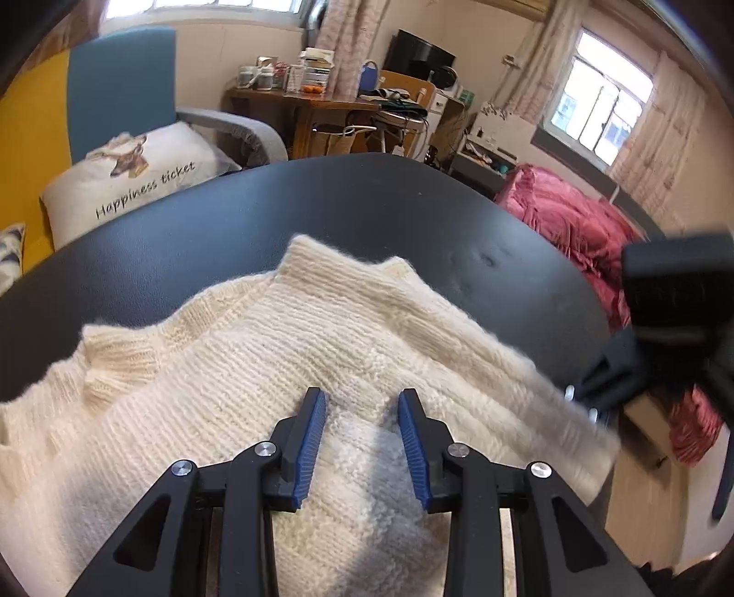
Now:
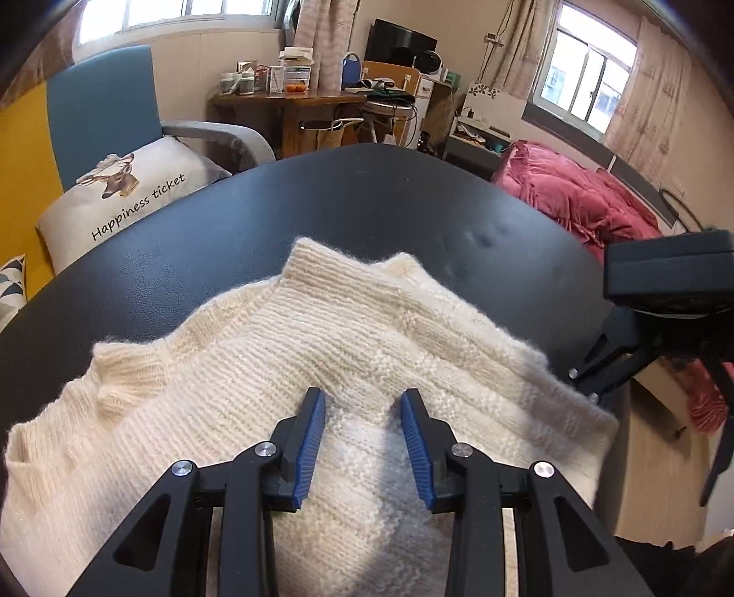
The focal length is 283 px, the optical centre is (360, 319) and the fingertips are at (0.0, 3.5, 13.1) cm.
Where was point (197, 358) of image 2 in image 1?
[190, 348]
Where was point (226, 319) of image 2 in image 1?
[221, 310]
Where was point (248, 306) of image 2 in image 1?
[244, 298]
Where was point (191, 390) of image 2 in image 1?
[184, 380]
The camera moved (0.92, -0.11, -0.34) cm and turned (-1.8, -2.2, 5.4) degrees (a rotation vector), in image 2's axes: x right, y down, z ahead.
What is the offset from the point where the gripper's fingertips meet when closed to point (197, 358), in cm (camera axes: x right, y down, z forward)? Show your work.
Same point in image 1: (190, 348)
Lens distortion: too large to triangulate
Depth ≈ 12.5 cm
Right of the camera ≈ -8.3 cm
Down from the camera ≈ 2.0 cm
Offset = (right, down, depth) - fingertips = (-8.3, 2.0, 12.5) - (0.0, 3.5, 13.1) = (-8.3, -1.5, -0.6) cm
If I closed now, would that point be between the fingertips? no
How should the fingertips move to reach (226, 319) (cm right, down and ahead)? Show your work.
Same point in image 1: (221, 310)
Lens distortion: small
With the camera's turn undone = (221, 310) rotated by (1.8, 2.2, -5.4) degrees = (233, 314)
Parallax in x = 233 - 226 = 7 px, too small to triangulate
Depth ≈ 14.1 cm
Right of the camera ≈ -7.3 cm
Down from the camera ≈ 0.0 cm
Offset = (right, down, depth) - fingertips = (-7.3, 0.0, 14.1) - (0.0, 3.5, 13.1) = (-7.3, -3.5, 1.0) cm
If I closed now, would that point be between the fingertips? no
